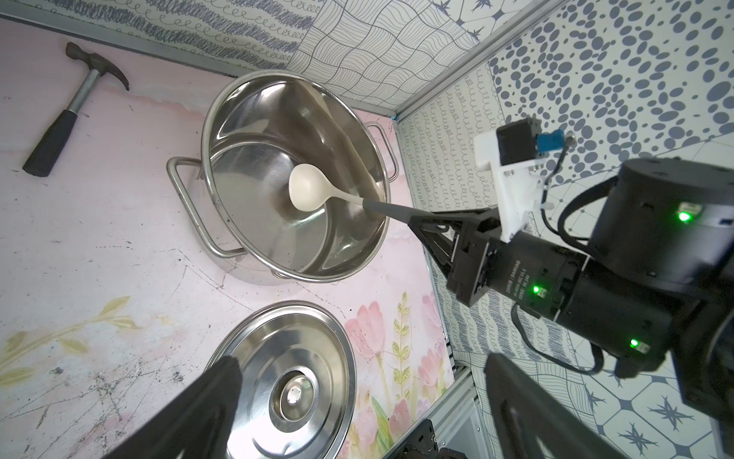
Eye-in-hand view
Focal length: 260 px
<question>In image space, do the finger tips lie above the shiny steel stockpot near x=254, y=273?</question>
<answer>No</answer>
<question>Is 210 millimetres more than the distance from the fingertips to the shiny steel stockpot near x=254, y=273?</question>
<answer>No</answer>
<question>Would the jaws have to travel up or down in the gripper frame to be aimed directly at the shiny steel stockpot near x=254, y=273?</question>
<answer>Down</answer>
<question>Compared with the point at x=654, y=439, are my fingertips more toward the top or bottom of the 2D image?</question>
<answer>Top</answer>
